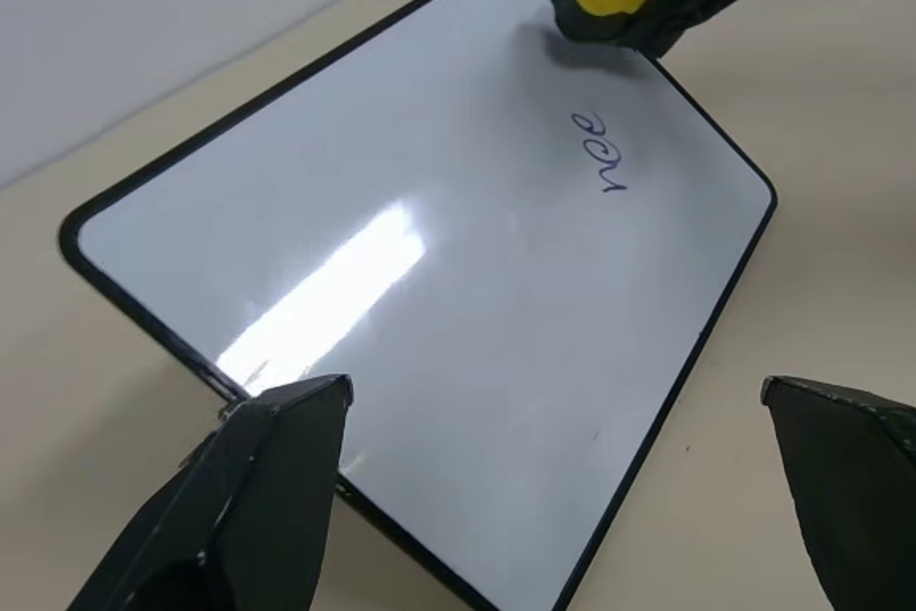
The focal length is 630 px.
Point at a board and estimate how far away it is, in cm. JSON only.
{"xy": [479, 214], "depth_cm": 25.1}
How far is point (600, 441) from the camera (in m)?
0.244
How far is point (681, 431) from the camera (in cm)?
27.1
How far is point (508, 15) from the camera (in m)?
0.295
